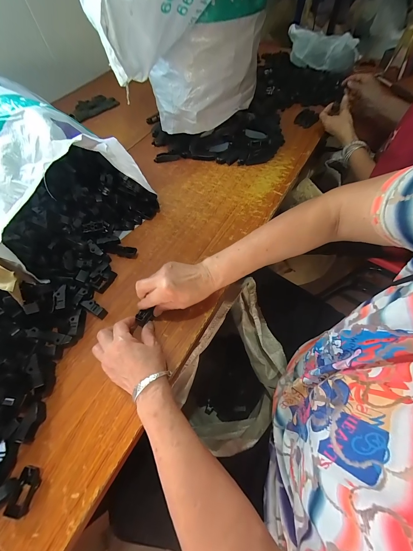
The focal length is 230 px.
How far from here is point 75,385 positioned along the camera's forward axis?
369mm

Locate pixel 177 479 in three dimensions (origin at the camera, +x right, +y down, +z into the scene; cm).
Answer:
(-3.1, 22.3, 25.1)

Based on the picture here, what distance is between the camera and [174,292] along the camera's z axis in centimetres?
35.4

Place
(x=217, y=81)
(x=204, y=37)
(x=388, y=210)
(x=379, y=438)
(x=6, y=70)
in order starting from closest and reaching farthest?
1. (x=379, y=438)
2. (x=388, y=210)
3. (x=204, y=37)
4. (x=217, y=81)
5. (x=6, y=70)

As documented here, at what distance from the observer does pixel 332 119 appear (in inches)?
24.53

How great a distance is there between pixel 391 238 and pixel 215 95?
0.530 meters

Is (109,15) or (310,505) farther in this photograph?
(109,15)

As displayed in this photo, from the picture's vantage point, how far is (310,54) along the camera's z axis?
2.705ft

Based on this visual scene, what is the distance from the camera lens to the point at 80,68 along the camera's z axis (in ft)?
2.929

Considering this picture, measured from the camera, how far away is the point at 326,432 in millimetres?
227

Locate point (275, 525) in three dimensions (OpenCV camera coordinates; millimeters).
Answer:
(100, 362, 333)

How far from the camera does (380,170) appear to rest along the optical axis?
0.483 m

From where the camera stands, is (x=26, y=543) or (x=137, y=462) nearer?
(x=26, y=543)

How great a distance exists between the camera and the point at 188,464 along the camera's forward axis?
260 millimetres

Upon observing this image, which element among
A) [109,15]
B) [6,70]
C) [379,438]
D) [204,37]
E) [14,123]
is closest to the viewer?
[379,438]

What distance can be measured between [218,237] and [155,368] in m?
0.304

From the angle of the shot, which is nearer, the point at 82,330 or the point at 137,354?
the point at 137,354

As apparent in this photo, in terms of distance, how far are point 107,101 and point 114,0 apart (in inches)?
26.42

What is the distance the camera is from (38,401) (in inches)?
13.82

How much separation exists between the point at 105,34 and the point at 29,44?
91.1 centimetres

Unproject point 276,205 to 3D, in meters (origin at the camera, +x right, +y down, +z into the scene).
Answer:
(0.168, -0.169, 0.552)

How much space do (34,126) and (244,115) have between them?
1.693ft

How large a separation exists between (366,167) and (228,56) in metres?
0.457
